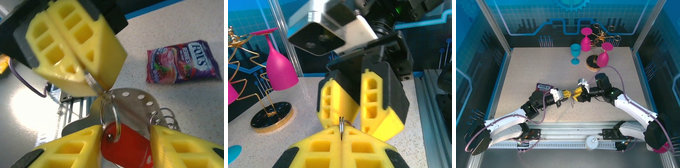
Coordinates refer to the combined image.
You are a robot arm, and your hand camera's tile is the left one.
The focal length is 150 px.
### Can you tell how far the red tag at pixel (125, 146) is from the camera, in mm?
92 mm

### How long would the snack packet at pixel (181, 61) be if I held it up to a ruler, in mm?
160 mm

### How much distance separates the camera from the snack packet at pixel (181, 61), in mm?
352 mm

